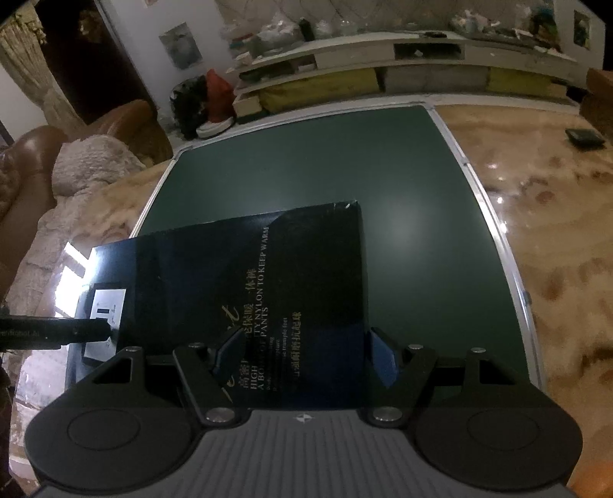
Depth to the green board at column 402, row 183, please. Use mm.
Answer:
355
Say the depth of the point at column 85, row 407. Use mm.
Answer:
47
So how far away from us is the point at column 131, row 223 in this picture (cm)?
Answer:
50.6
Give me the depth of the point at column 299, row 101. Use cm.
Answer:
155.3
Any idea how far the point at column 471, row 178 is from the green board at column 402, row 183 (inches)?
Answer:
3.9
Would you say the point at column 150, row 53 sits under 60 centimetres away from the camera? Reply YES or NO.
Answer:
NO
